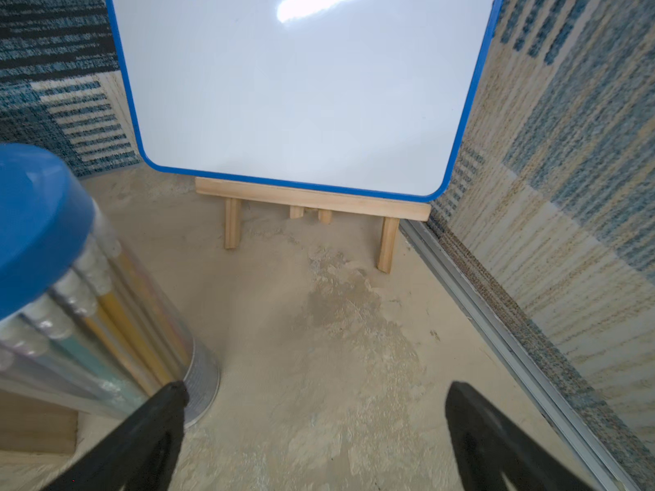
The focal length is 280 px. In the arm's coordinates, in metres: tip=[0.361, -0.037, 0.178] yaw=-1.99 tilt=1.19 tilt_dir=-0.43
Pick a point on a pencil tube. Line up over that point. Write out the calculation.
Pencil tube: pixel (5, 237)
Where the gripper would land: (311, 459)
Gap right in the image ≈ -0.091 m
Gap up in the image ≈ 0.027 m
Image right, in the arm's axes = (cos(yaw), sin(yaw)) = (cos(-1.99), sin(-1.99)) = (-0.407, -0.913)
Image up, in the arm's axes = (-sin(yaw), cos(yaw)) = (0.913, -0.407)
Move = gap right × image right + gap up × image up = -0.091 × (-0.407, -0.913) + 0.027 × (0.913, -0.407) = (0.062, 0.072) m
New position = tip + move = (0.361, -0.037) + (0.062, 0.072) = (0.423, 0.035) m
Length of the move = √(0.062² + 0.072²) = 0.095 m
Lined up already (within 0.02 m)? 0.095 ≥ 0.02, so no
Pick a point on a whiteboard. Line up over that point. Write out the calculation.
Whiteboard: pixel (301, 93)
Where the gripper would land: (311, 459)
Gap right in the image ≈ -0.015 m
Gap up in the image ≈ 0.219 m
Image right, in the arm's axes = (cos(yaw), sin(yaw)) = (cos(-1.99), sin(-1.99)) = (-0.407, -0.913)
Image up, in the arm's axes = (-sin(yaw), cos(yaw)) = (0.913, -0.407)
Move = gap right × image right + gap up × image up = -0.015 × (-0.407, -0.913) + 0.219 × (0.913, -0.407) = (0.206, -0.075) m
New position = tip + move = (0.361, -0.037) + (0.206, -0.075) = (0.567, -0.112) m
Length of the move = √(0.206² + (-0.075)²) = 0.219 m
Lined up already (within 0.02 m)? 0.219 ≥ 0.02, so no
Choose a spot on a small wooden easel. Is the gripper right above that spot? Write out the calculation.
Small wooden easel: pixel (310, 199)
Where the gripper would land: (311, 459)
Gap right in the image ≈ -0.005 m
Gap up in the image ≈ 0.178 m
Image right, in the arm's axes = (cos(yaw), sin(yaw)) = (cos(-1.99), sin(-1.99)) = (-0.407, -0.913)
Image up, in the arm's axes = (-sin(yaw), cos(yaw)) = (0.913, -0.407)
Move = gap right × image right + gap up × image up = -0.005 × (-0.407, -0.913) + 0.178 × (0.913, -0.407) = (0.165, -0.068) m
New position = tip + move = (0.361, -0.037) + (0.165, -0.068) = (0.526, -0.105) m
Length of the move = √(0.165² + (-0.068)²) = 0.178 m
Lined up (within 0.02 m)? 0.178 ≥ 0.02, so no
